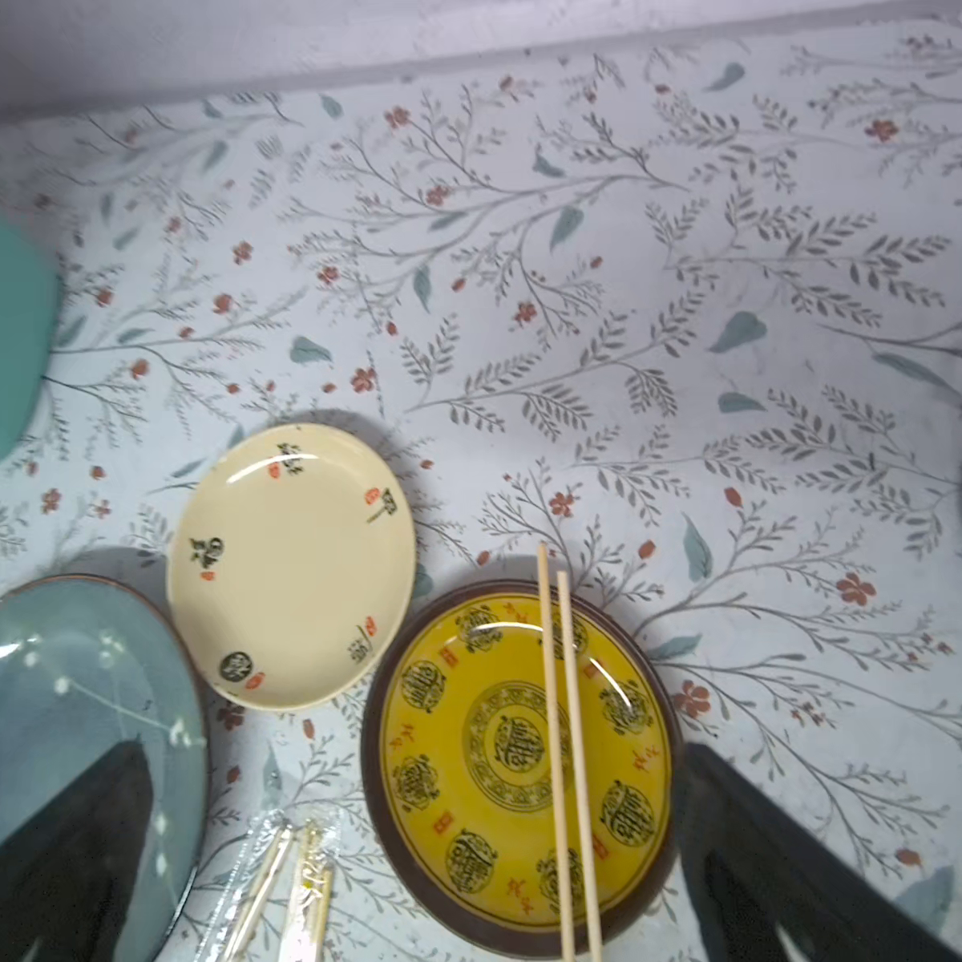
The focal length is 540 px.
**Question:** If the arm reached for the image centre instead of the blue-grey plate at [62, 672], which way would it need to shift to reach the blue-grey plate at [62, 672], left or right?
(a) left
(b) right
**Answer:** a

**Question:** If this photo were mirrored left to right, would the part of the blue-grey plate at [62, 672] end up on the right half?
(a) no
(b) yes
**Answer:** b

